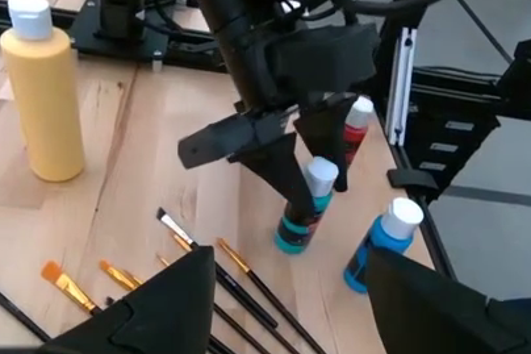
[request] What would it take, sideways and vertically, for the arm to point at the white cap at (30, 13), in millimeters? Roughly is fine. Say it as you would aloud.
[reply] left by one hundred seventy-one millimetres; up by seventy-three millimetres
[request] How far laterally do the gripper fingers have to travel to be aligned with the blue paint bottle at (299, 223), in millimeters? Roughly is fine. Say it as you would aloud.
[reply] right by twenty-eight millimetres
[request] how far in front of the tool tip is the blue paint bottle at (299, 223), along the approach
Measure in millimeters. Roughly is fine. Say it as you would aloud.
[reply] two hundred forty-three millimetres
